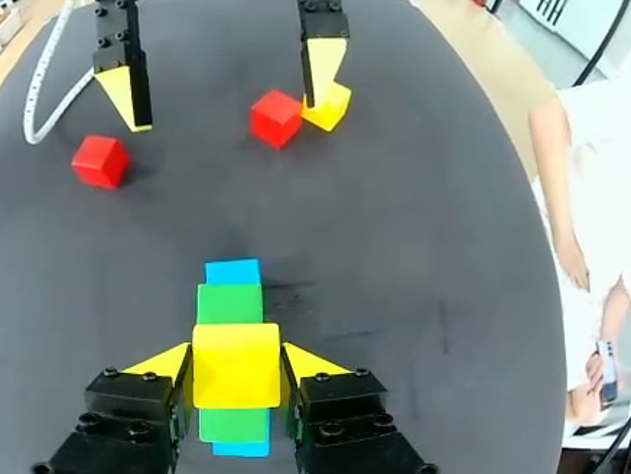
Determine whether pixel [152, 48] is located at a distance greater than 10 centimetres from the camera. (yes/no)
Yes

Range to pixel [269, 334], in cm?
10.8 centimetres

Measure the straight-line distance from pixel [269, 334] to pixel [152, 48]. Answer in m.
0.341 metres

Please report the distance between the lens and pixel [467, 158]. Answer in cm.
27.9 centimetres

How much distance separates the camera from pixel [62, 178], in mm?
190 millimetres

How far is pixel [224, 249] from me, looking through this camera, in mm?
198 millimetres

